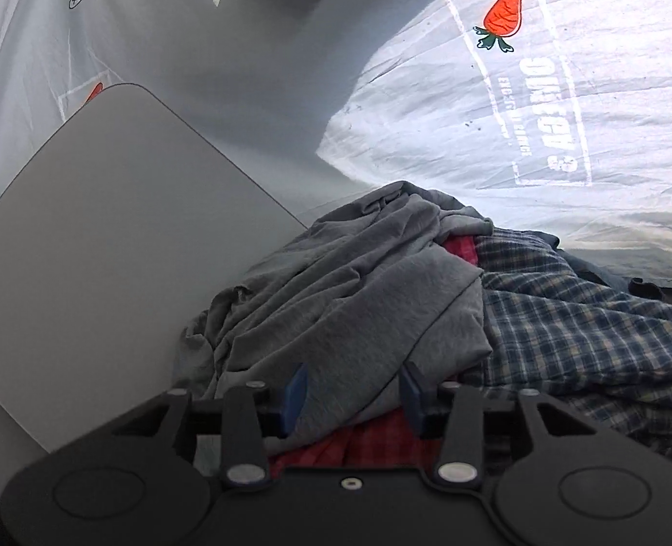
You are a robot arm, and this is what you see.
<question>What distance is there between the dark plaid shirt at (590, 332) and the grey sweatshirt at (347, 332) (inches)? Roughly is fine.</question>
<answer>They're about 5 inches apart.</answer>
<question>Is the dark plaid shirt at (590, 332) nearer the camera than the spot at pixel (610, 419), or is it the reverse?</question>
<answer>It's the spot at pixel (610, 419).</answer>
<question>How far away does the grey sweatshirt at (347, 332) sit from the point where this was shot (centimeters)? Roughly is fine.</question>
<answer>18 centimeters, roughly.</answer>
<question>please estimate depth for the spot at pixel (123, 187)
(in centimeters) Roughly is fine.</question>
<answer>Maybe 33 centimeters.</answer>
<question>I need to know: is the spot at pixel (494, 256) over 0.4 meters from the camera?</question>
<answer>Nope.</answer>
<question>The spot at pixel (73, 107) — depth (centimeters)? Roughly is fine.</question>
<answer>Approximately 37 centimeters.</answer>
